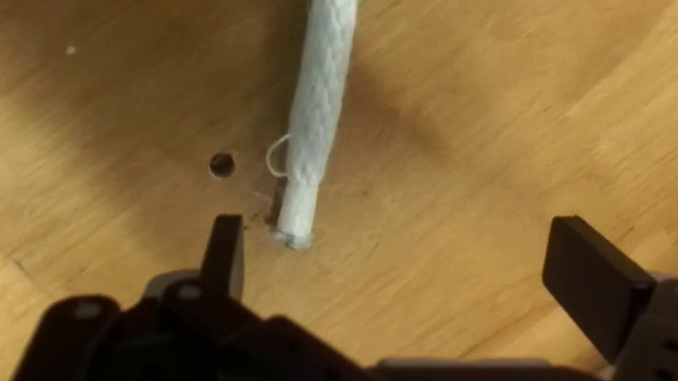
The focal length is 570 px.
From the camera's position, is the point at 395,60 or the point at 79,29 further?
the point at 395,60

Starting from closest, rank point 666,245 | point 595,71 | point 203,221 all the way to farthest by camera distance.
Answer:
point 203,221 → point 595,71 → point 666,245

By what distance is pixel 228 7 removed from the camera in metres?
0.19

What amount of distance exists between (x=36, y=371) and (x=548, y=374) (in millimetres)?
84

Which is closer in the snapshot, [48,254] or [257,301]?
[48,254]

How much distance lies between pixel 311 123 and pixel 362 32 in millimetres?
39

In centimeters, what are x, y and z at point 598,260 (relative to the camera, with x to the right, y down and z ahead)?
(6.1, 1.6, 14.0)

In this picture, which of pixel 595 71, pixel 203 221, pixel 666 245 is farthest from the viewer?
pixel 666 245

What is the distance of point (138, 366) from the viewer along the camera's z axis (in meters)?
0.11

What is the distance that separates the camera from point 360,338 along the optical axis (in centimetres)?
24.2

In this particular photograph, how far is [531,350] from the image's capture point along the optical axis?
0.872 feet

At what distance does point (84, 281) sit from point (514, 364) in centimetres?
16.3

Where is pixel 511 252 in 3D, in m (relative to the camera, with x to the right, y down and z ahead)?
(0.072, 0.026, 0.248)

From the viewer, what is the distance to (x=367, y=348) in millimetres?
244

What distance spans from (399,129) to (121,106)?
0.340ft

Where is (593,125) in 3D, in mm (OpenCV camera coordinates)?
(104, -27, 242)

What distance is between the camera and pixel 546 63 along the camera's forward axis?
0.23 metres

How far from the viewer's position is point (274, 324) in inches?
3.81

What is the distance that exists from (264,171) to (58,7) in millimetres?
90

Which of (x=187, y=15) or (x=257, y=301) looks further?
(x=257, y=301)

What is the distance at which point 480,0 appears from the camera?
0.706ft

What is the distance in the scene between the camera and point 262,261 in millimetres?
221

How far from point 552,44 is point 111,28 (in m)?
0.17
